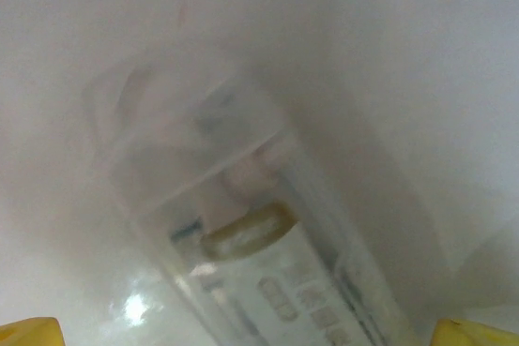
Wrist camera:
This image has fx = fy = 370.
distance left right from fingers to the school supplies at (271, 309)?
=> 6 mm to the right.
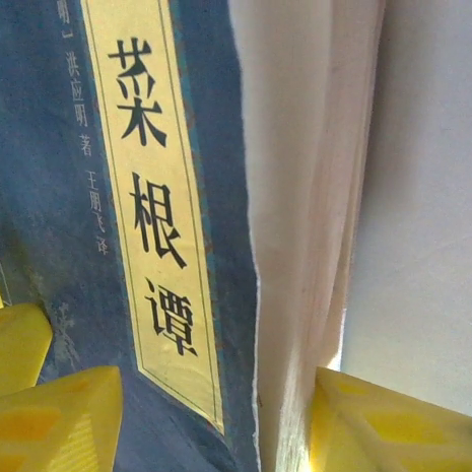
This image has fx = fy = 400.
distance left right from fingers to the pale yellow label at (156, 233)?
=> 11 mm to the left.
